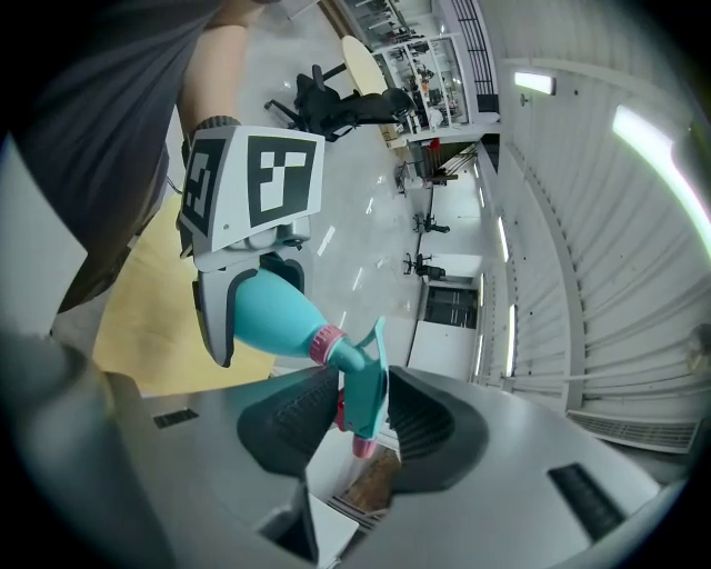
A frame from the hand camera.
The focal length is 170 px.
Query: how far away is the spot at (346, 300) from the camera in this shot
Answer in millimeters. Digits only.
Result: 2527
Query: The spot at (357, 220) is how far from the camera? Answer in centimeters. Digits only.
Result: 256.0
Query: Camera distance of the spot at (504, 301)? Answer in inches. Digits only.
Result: 138.0
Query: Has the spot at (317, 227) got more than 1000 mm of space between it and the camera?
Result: Yes.
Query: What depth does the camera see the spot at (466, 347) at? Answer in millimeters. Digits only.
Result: 5110
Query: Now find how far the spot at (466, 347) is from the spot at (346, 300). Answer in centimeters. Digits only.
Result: 507.1
